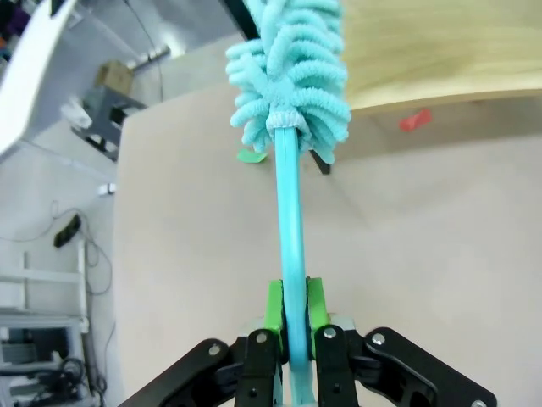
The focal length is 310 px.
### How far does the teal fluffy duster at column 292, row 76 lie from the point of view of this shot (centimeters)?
~11.7 centimeters

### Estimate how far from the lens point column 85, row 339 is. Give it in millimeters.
~1591 millimeters

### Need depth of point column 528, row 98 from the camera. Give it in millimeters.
~340 millimeters

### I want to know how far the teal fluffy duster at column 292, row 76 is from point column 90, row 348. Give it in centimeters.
~209.6 centimeters

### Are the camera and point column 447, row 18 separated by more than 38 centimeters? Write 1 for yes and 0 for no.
0

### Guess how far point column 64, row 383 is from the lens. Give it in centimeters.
~131.7 centimeters

